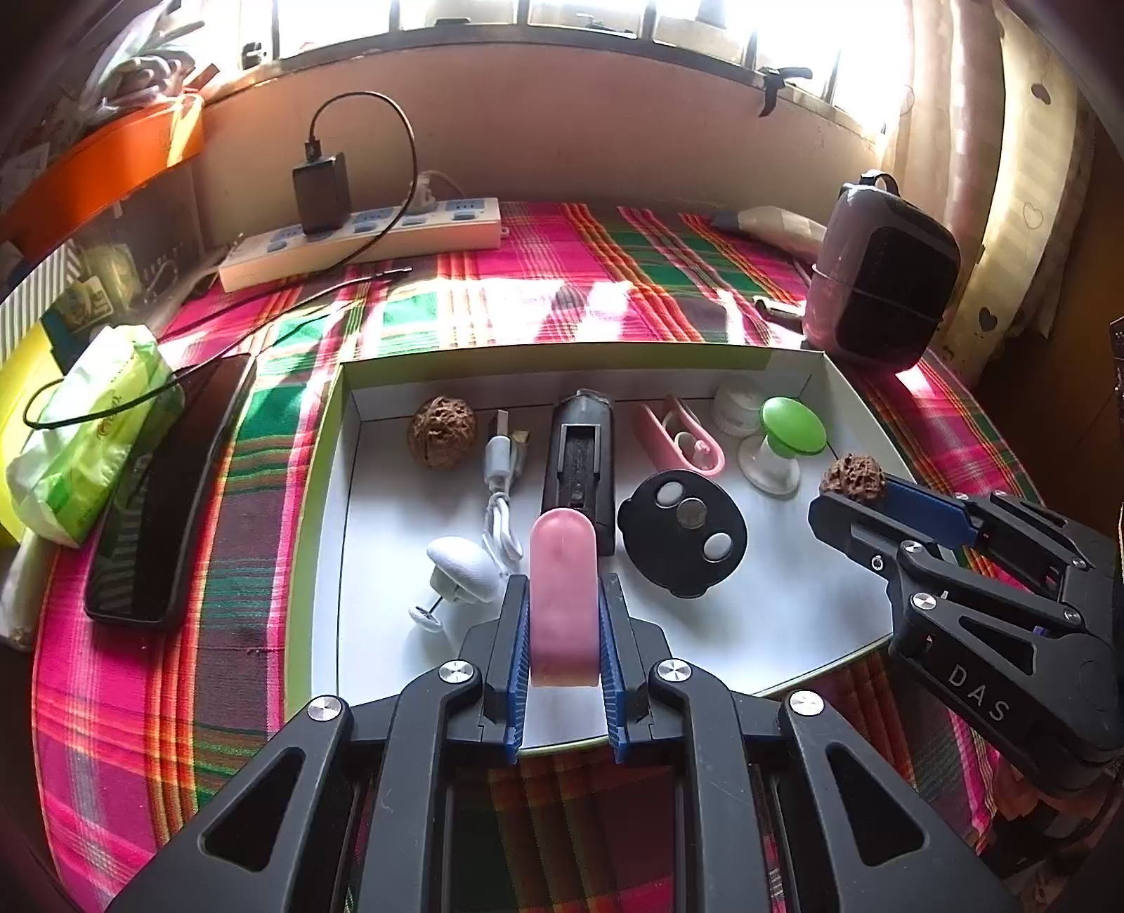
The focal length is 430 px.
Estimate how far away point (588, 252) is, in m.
0.325
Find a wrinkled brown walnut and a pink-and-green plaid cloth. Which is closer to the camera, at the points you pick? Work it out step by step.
Wrinkled brown walnut: at (442, 426), depth ≈ 15.7 cm
Pink-and-green plaid cloth: at (661, 267), depth ≈ 32.2 cm
Depths: 15.7 < 32.2
Closer: wrinkled brown walnut
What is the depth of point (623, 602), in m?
0.105
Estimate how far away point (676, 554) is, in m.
0.142
